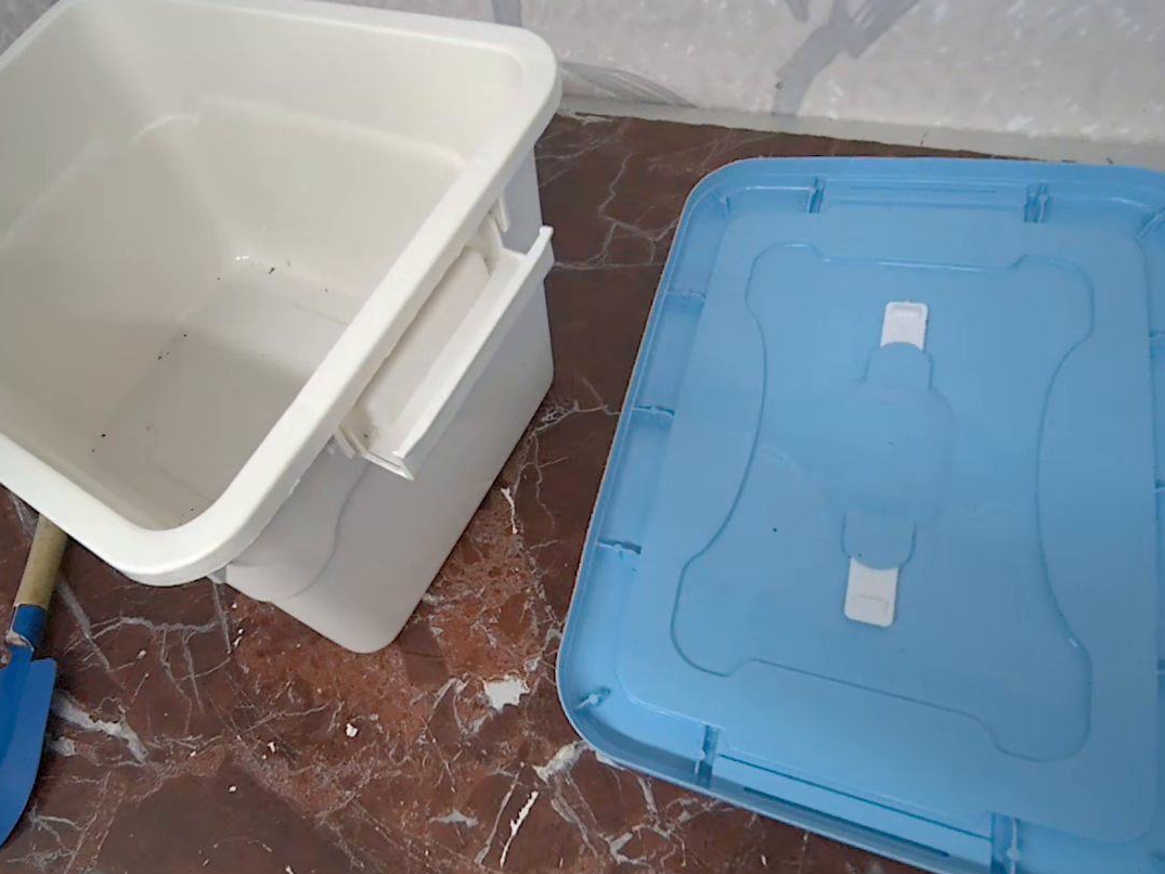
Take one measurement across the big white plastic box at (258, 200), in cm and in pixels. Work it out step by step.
Actual size ≈ 24.1 cm
Edge pixels: (48, 516), (384, 12)
Size in the image = √((384 - 48)² + (516 - 12)²) = 606 px
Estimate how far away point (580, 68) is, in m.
0.540
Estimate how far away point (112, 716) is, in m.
0.398
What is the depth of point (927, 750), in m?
0.288
